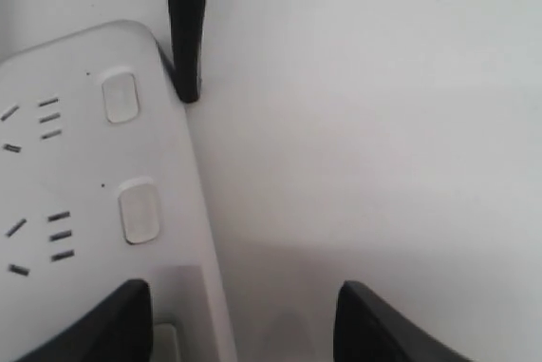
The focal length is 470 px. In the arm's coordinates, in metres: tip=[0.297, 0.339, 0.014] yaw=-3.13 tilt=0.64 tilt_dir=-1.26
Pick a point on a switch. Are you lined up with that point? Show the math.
Switch: at (165, 356)
Going straight down, the gripper lands at: (259, 338)
Gap right in the image: about -0.020 m
Gap up in the image: about -0.005 m
Image right, in the arm's axes = (cos(yaw), sin(yaw)) = (cos(-3.13), sin(-3.13)) = (-1.000, -0.012)
Image up, in the arm's axes = (-sin(yaw), cos(yaw)) = (0.012, -1.000)
Move = gap right * image right + gap up * image up = -0.020 * (-1.000, -0.012) + (-0.005) * (0.012, -1.000) = (0.020, 0.005) m
Goal = tip + move = (0.297, 0.339) + (0.020, 0.005) = (0.317, 0.344) m
Distance to move = sqrt(0.020^2 + 0.005^2) = 0.021 m
Lined up (within 0.02 m)? 0.021 >= 0.02, so no
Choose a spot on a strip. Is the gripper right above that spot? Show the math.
Strip: at (78, 181)
Going straight down, the gripper lands at: (259, 338)
Gap right in the image: about -0.052 m
Gap up in the image: about 0.047 m
Image right, in the arm's axes = (cos(yaw), sin(yaw)) = (cos(-3.13), sin(-3.13)) = (-1.000, -0.012)
Image up, in the arm's axes = (-sin(yaw), cos(yaw)) = (0.012, -1.000)
Move = gap right * image right + gap up * image up = -0.052 * (-1.000, -0.012) + 0.047 * (0.012, -1.000) = (0.053, -0.046) m
Goal = tip + move = (0.297, 0.339) + (0.053, -0.046) = (0.350, 0.293) m
Distance to move = sqrt(0.053^2 + (-0.046)^2) = 0.070 m
Lined up (within 0.02 m)? 0.070 >= 0.02, so no
